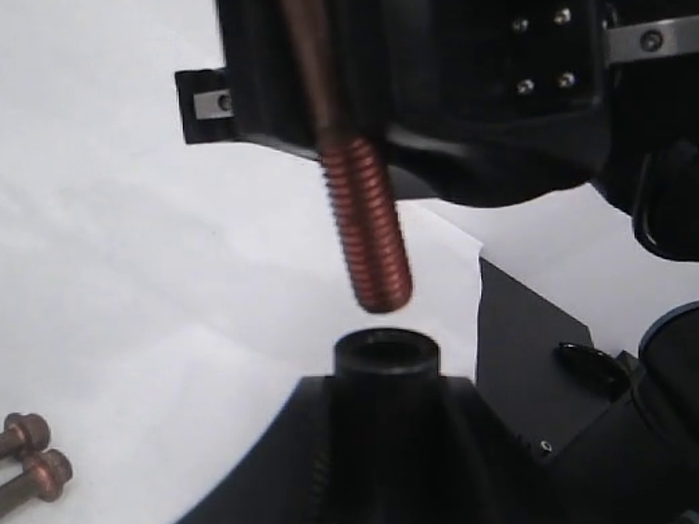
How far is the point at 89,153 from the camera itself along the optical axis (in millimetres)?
440

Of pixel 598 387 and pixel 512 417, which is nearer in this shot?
pixel 512 417

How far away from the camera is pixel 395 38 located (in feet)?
0.32

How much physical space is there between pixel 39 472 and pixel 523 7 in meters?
0.23

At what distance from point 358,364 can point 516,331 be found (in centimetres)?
51.1

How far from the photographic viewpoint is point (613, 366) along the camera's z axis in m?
0.61

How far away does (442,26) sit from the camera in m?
0.10

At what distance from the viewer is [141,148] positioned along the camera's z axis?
0.48m

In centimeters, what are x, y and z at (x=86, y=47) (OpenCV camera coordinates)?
(-21.5, -17.7, 55.5)

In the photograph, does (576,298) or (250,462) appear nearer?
(250,462)

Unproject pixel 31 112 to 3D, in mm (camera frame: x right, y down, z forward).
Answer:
(-206, -98, 441)

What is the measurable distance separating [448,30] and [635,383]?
317 mm

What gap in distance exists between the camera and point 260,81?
91 millimetres

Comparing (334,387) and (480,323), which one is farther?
(480,323)

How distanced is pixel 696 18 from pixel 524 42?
0.03 metres

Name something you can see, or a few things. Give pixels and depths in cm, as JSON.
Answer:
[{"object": "black sleeve", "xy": [383, 367], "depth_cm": 10.2}]

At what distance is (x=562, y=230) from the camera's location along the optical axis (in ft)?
2.25

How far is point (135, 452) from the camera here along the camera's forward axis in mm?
289
